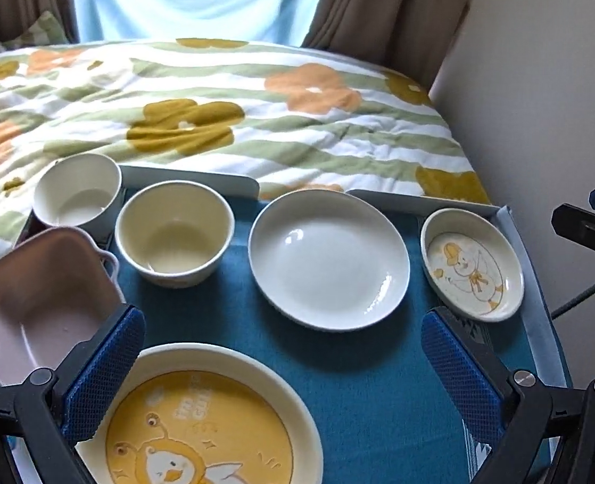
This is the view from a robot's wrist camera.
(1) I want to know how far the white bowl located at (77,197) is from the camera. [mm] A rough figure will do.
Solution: 332
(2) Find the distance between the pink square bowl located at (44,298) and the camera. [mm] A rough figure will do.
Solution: 261
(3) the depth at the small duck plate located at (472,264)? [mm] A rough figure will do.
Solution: 405
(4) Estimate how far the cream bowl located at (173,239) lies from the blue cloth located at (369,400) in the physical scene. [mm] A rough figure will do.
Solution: 260
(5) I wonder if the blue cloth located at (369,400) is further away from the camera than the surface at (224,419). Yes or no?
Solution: Yes.
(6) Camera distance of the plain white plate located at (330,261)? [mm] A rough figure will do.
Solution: 372
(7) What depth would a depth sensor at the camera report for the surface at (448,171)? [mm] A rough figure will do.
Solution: 805
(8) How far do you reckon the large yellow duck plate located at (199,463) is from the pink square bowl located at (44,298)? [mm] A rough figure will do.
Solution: 221
